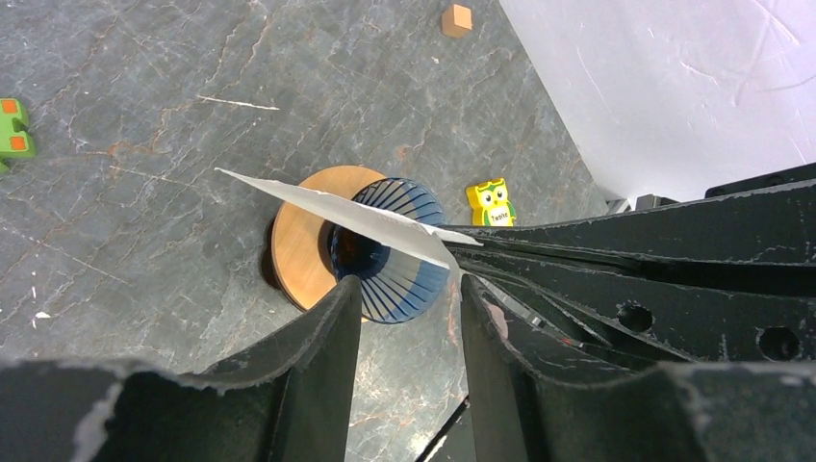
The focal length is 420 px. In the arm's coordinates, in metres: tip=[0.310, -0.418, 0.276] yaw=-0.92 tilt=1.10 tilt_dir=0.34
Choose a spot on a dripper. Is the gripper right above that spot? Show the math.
Dripper: at (404, 279)
Spot straight below the gripper: (290, 285)
Error right in the image ≈ 0.077 m
Error up in the image ≈ 0.003 m
Image right, in the arm's axes = (cos(yaw), sin(yaw)) = (cos(-0.92), sin(-0.92)) = (0.606, -0.796)
Image up, in the arm's axes = (-sin(yaw), cos(yaw)) = (0.796, 0.606)
Move = error right * image right + error up * image up = 0.077 * (0.606, -0.796) + 0.003 * (0.796, 0.606) = (0.049, -0.059) m
Goal = tip + move = (0.310, -0.418) + (0.049, -0.059) = (0.359, -0.477) m
Length of the move = sqrt(0.049^2 + (-0.059)^2) = 0.077 m
Lined up (within 0.02 m)? 0.077 >= 0.02, so no
